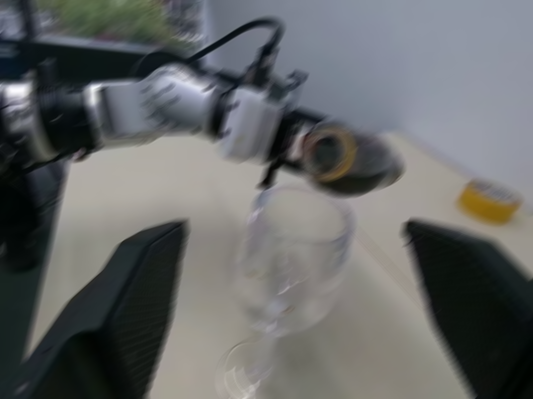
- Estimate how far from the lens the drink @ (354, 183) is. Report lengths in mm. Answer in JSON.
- {"value_mm": 214}
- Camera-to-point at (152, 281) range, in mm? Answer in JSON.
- {"value_mm": 75}
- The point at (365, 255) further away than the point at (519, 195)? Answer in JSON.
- {"value": false}
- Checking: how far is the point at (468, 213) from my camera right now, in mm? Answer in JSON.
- {"value_mm": 589}
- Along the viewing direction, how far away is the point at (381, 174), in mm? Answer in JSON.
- {"value_mm": 223}
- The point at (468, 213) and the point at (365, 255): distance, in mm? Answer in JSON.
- {"value_mm": 284}
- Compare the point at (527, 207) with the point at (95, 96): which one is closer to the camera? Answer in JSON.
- {"value": "point at (95, 96)"}
